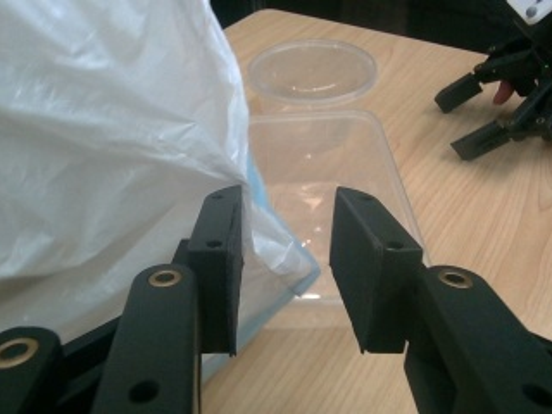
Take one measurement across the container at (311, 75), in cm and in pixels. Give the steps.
Physical size ≈ 11.7 cm
Edges: (249, 78), (376, 72)
Size in pixels = √((376 − 249)² + (78 − 72)²) = 127 px
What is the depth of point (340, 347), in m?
0.238
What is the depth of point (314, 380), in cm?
22.5
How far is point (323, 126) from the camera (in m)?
0.315
